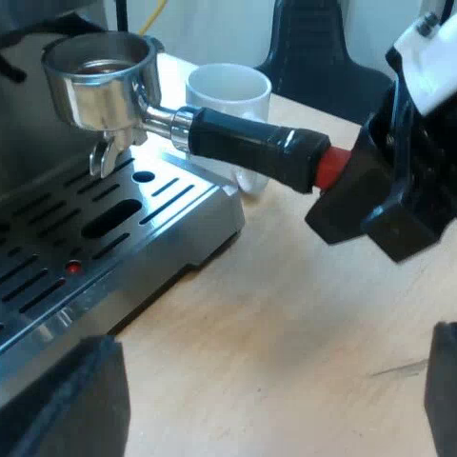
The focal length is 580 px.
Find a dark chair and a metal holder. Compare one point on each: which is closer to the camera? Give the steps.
Dark chair: pixel (315, 56), depth ≈ 122.3 cm
Metal holder: pixel (106, 76), depth ≈ 30.8 cm
Comparison: 30.8 < 122.3
Closer: metal holder
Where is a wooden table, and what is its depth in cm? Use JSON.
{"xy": [301, 324], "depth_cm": 44.8}
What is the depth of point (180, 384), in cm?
39.6
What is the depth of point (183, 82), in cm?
74.2
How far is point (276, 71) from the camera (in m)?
1.207
